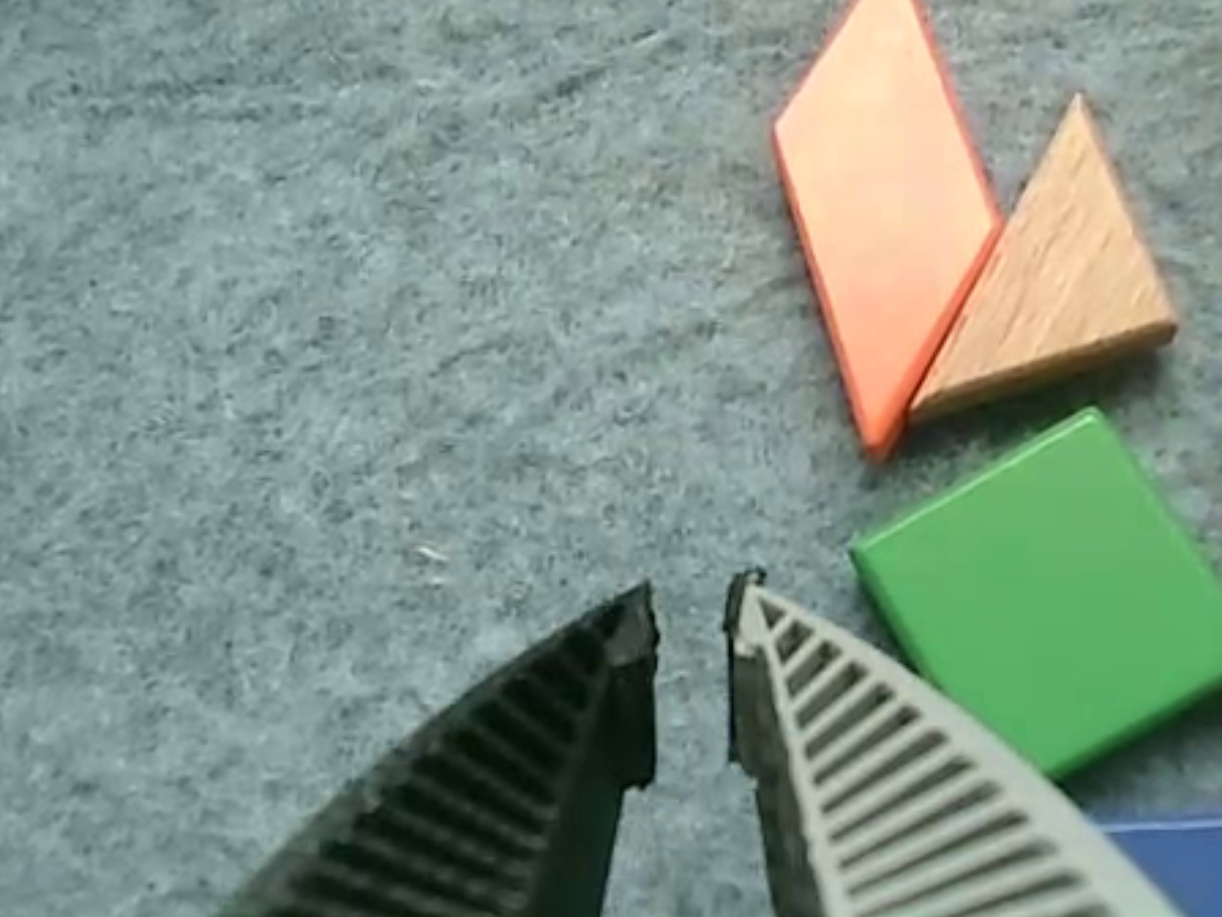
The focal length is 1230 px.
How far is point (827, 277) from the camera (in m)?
0.160
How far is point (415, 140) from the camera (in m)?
0.192
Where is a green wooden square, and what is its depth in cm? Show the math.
Position in the image: (1054, 599)
Edges: (982, 473), (1134, 732)
Size in the image = sqrt((1134 - 982)**2 + (732 - 473)**2) = 300 px
True size ~ 3.4 cm
Depth = focal length * true size / size in the image = 1230 * 3.4 / 300 = 13.9 cm
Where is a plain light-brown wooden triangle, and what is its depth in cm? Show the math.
Position in the image: (1065, 298)
Edges: (992, 255), (1159, 343)
Size in the image = sqrt((1159 - 992)**2 + (343 - 255)**2) = 189 px
True size ~ 2.3 cm
Depth = focal length * true size / size in the image = 1230 * 2.3 / 189 = 15.0 cm
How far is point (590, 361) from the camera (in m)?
0.174
